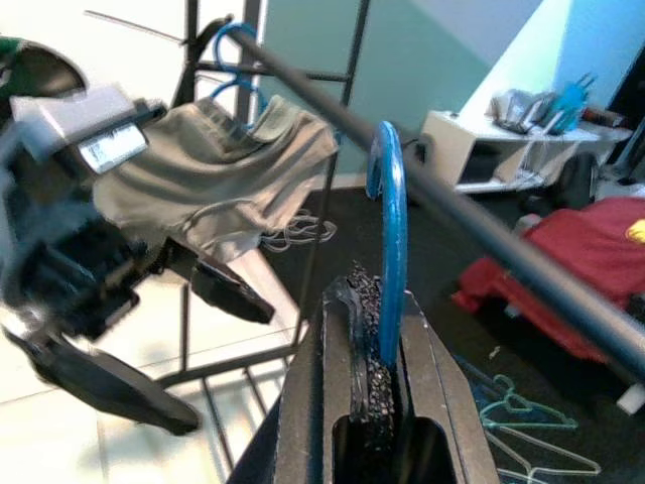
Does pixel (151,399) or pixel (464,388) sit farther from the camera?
Pixel (151,399).
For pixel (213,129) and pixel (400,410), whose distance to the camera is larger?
Pixel (213,129).
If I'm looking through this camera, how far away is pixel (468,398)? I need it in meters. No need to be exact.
0.07m.
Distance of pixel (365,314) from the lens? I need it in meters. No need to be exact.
0.09m.
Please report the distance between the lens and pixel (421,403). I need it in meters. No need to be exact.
0.07m.
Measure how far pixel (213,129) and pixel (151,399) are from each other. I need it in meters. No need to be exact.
0.37m.
